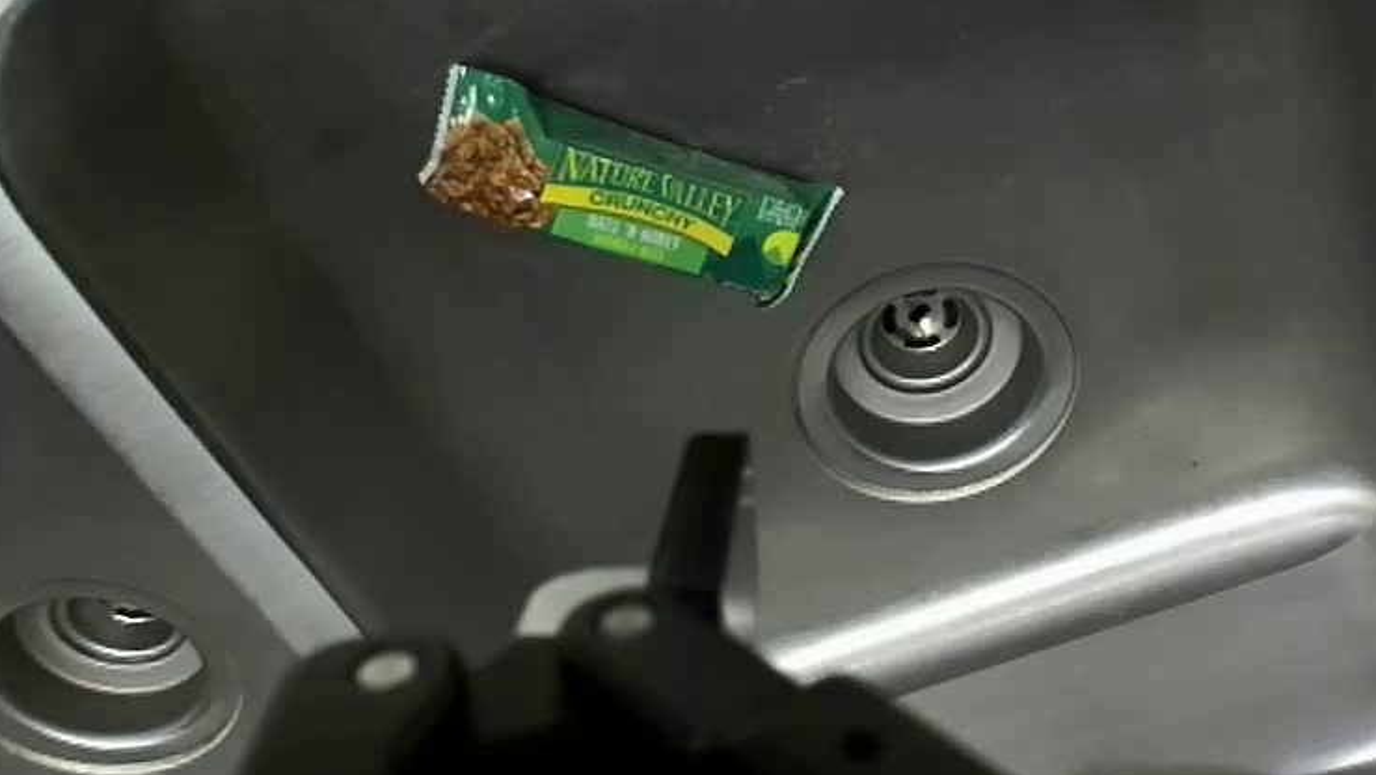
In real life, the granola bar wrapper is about 5 inches long.
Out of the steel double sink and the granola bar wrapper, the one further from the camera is the granola bar wrapper.
